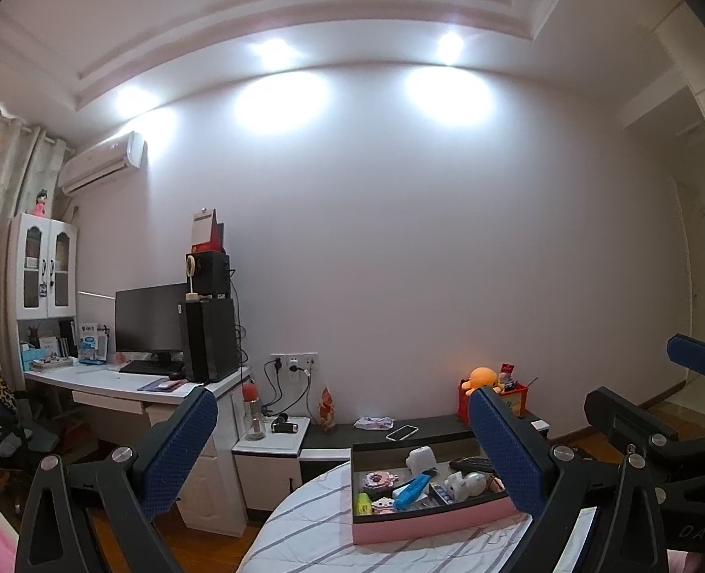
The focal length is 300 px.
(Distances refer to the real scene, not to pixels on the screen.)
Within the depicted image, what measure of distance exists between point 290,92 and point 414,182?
0.96m

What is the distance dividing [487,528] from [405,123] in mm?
1812

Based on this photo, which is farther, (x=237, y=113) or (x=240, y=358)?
(x=237, y=113)

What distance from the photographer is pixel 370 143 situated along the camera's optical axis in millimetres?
1562

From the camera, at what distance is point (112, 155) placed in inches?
55.97

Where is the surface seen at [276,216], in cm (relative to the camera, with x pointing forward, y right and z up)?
(154.1, -40.0, 37.5)

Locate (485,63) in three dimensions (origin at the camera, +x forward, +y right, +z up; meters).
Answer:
(1.528, 0.927, 1.543)

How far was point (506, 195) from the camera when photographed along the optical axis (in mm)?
1545

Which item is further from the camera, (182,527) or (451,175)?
(451,175)

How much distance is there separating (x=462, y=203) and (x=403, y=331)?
76.2 centimetres

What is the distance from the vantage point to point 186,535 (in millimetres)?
884

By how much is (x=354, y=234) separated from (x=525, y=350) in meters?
1.16

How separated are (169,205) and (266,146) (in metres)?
0.69

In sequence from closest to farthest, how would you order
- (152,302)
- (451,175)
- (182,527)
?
(182,527)
(152,302)
(451,175)

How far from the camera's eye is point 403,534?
0.32 meters

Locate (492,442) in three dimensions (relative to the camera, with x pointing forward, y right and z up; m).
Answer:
(0.086, 0.049, -0.052)

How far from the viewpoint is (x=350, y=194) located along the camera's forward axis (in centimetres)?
154.5

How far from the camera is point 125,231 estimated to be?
155.7 cm

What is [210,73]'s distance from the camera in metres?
1.47

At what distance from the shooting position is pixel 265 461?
1097 millimetres

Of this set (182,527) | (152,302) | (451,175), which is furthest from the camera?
(451,175)

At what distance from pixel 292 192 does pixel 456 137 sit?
1004 millimetres
